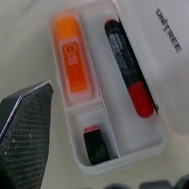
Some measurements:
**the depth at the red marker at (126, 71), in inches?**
Estimated at 10.6 in.

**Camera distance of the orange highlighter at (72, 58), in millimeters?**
Maybe 282 mm.

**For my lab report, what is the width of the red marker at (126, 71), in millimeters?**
That'd be about 19 mm.

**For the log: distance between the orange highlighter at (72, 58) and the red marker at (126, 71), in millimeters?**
~60 mm

